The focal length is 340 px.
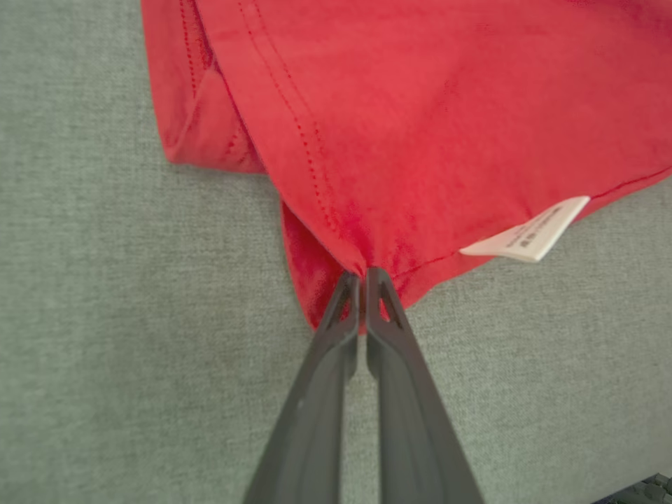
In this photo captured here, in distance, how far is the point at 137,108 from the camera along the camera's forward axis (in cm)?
10.1

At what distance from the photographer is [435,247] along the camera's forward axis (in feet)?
0.376

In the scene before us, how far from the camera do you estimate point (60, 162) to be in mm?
94

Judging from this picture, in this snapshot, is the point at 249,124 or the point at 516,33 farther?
the point at 516,33

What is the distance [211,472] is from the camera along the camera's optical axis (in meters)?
0.092

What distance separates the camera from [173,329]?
0.094 m

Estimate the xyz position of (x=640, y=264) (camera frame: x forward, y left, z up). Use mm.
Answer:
(140, -134, -6)

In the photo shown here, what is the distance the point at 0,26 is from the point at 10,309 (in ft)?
0.273

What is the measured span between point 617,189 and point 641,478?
0.124 meters

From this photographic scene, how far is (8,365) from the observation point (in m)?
0.086

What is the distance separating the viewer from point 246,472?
94 mm

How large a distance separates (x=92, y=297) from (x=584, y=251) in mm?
169

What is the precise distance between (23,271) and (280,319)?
6.5cm

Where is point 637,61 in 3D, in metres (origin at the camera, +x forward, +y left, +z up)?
(0.146, -0.143, 0.091)

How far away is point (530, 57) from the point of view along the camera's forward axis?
13.3 cm

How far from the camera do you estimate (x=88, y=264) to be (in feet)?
0.300

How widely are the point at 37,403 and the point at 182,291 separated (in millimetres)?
43

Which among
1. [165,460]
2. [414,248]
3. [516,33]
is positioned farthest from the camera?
[516,33]

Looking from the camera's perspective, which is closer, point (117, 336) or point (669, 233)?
point (117, 336)

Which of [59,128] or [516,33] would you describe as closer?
[59,128]

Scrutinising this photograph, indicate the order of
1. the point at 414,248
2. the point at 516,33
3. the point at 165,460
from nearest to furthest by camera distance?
the point at 165,460 → the point at 414,248 → the point at 516,33

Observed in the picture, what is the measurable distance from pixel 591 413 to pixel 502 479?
0.155ft

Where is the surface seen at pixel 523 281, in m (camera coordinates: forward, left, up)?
(0.123, -0.070, -0.011)
